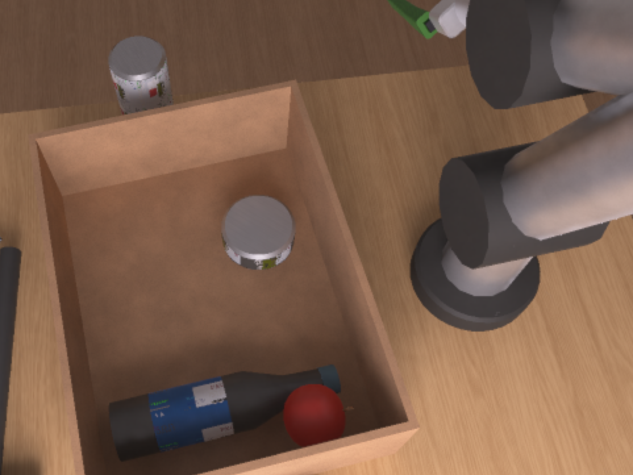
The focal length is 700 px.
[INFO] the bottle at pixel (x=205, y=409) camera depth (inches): 26.1
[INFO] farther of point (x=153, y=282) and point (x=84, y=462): point (x=153, y=282)
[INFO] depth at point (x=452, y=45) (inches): 78.4
